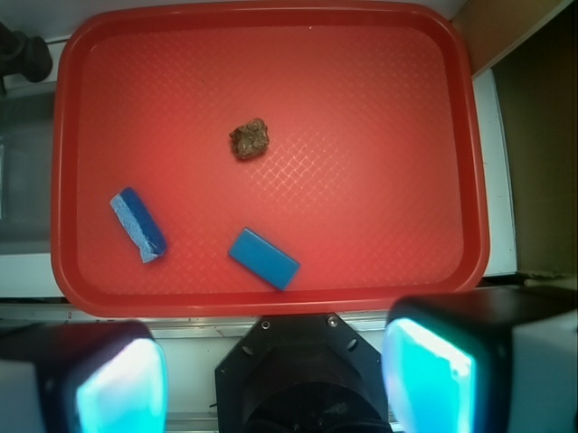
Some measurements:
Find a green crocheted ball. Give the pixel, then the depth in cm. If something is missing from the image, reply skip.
skip

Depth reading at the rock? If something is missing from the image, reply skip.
26.4 centimeters

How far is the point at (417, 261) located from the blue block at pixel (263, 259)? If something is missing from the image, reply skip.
13.9 centimeters

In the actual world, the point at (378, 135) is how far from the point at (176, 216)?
19.8 centimeters

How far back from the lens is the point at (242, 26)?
27.7 centimeters

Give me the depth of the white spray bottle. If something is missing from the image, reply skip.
skip

